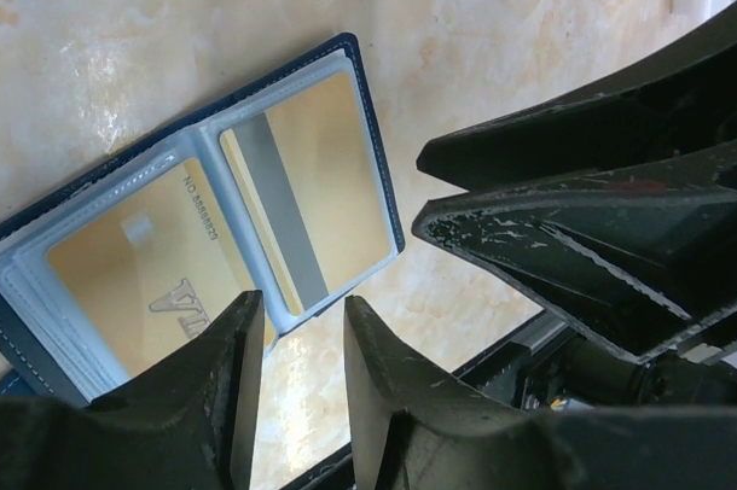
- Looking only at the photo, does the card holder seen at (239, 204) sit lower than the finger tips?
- No.
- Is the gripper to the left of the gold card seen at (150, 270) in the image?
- no
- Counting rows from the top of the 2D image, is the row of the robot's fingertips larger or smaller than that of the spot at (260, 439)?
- The row number is smaller for the robot's fingertips.
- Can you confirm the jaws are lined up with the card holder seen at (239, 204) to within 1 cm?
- no
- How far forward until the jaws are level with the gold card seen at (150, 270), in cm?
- That'd be 1.7 cm.
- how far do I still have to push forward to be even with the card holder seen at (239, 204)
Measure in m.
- Approximately 0.045 m.
